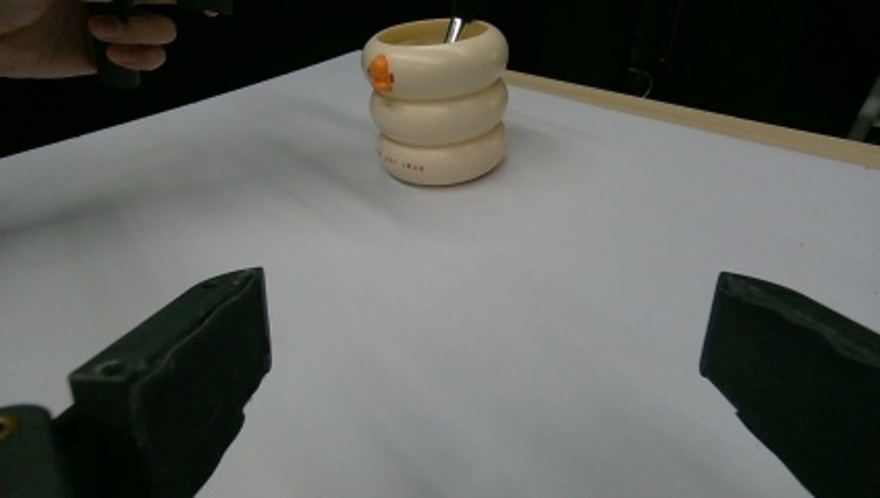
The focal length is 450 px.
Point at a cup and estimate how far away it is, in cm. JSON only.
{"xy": [438, 98], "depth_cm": 29.3}
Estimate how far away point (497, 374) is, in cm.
20.2
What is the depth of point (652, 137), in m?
0.370
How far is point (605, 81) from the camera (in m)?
1.455
